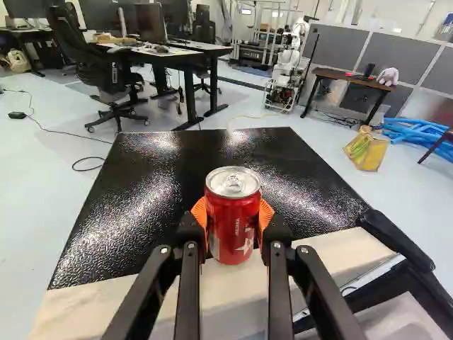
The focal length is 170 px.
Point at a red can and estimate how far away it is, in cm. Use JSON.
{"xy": [233, 187], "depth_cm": 16.4}
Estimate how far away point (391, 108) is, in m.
2.54
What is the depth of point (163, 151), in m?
0.36
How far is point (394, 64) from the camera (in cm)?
226.0
